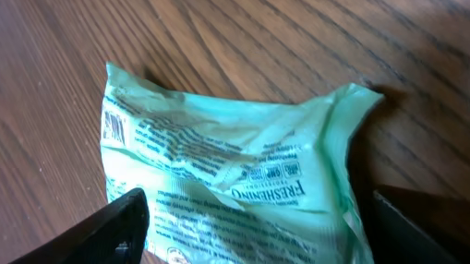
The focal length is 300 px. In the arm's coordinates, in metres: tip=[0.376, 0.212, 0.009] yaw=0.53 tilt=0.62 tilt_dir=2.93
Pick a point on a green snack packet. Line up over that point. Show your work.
Green snack packet: at (235, 162)
Where the gripper would land: (256, 206)
Offset right in the picture: about -0.004 m
Offset up in the picture: about 0.014 m
Picture right, in the arm's axes = (cos(yaw), sin(yaw)) = (cos(0.53), sin(0.53)) = (0.863, 0.506)
Picture up, in the arm's axes = (-sin(yaw), cos(yaw)) = (-0.506, 0.863)
Move = offset right * picture right + offset up * picture up = -0.004 * (0.863, 0.506) + 0.014 * (-0.506, 0.863) = (-0.011, 0.010) m
Target = tip + move = (0.376, 0.212) + (-0.011, 0.010) = (0.365, 0.222) m
Length of the move = sqrt((-0.011)^2 + 0.010^2) = 0.015 m
Lined up already (within 0.02 m)? 0.015 < 0.02, so yes
